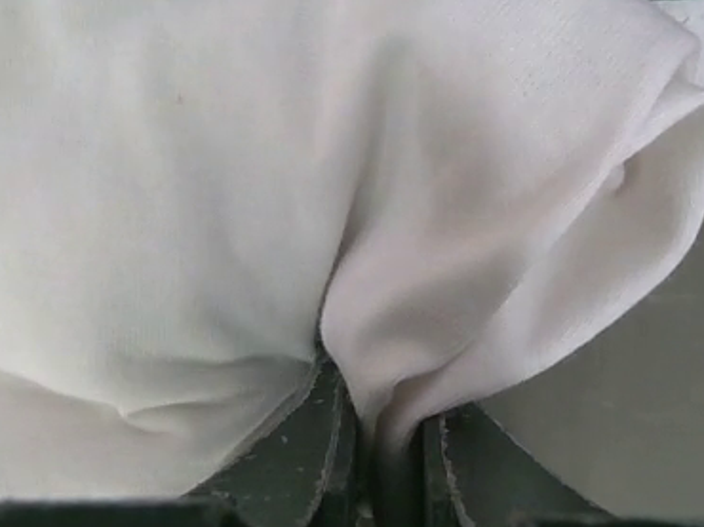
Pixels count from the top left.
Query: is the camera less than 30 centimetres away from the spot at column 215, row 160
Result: Yes.
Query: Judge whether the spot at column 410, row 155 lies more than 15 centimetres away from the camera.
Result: No.
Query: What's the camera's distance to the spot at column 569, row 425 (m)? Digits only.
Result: 0.178
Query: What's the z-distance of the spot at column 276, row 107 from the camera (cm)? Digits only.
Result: 11.4
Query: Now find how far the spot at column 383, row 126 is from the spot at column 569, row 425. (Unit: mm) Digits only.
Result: 104
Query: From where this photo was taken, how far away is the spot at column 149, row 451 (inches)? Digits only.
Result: 5.7
